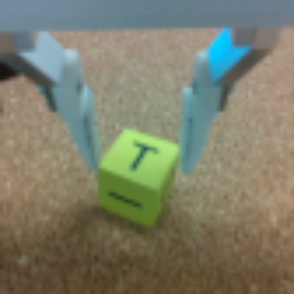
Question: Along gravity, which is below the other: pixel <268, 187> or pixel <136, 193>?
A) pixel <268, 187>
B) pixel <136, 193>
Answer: A) pixel <268, 187>

